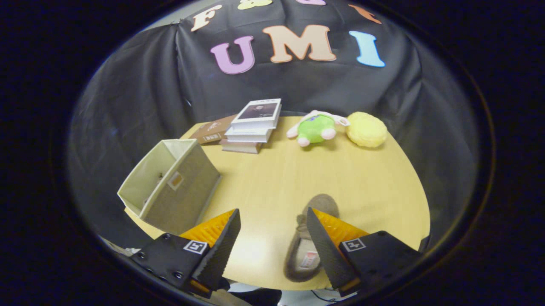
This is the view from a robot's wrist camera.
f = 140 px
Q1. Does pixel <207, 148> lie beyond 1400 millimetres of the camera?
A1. No

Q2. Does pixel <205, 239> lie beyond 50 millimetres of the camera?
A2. Yes

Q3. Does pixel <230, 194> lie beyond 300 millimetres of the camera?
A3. Yes

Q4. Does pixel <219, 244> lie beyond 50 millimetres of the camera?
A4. Yes

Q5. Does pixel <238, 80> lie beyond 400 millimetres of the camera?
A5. Yes

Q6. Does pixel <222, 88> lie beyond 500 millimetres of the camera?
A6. Yes

